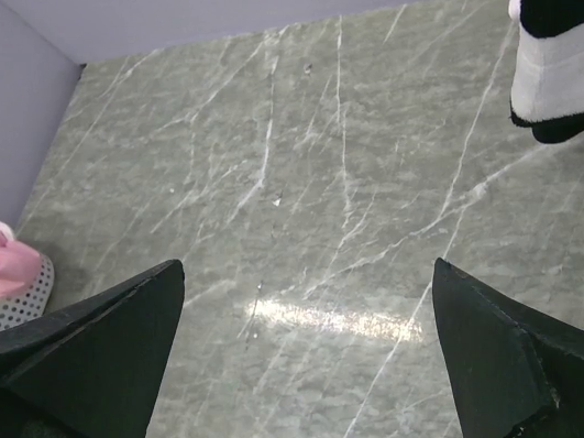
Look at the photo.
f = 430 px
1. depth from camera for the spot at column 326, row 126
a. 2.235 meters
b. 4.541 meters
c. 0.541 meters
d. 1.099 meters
c
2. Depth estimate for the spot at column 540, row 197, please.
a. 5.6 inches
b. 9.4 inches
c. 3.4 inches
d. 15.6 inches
d
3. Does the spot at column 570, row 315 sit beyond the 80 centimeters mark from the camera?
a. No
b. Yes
a
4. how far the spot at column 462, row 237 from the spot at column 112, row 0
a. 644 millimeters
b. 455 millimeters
a
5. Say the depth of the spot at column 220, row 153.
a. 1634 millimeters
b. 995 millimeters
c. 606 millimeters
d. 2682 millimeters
c
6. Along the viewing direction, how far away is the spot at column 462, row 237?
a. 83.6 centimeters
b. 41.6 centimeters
b
